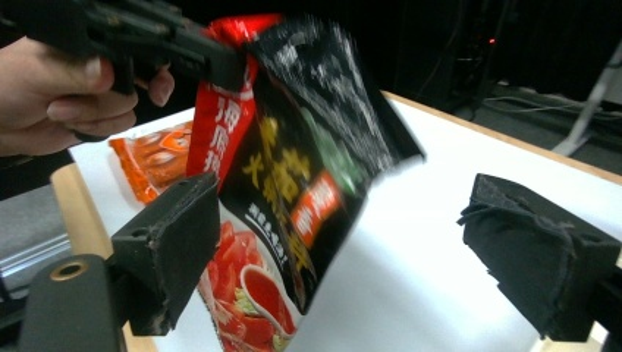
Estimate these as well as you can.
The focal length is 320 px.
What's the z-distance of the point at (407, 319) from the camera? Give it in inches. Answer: 10.5 inches
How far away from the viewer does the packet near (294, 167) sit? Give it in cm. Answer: 14.6 centimetres
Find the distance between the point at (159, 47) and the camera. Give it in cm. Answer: 17.5 centimetres
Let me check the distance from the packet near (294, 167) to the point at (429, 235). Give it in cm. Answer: 24.2 centimetres
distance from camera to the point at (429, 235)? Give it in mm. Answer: 337 millimetres
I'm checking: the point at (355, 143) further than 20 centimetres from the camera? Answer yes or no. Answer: no
